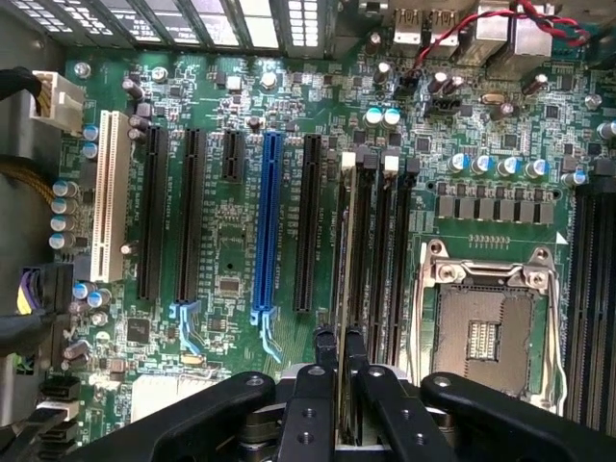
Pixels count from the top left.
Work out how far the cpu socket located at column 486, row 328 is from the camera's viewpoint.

Approx. 19.6 cm

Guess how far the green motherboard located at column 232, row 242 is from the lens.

Approx. 20.1 cm

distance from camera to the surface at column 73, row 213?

Approx. 20.0 cm

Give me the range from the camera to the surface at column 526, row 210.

Approx. 19.2 cm

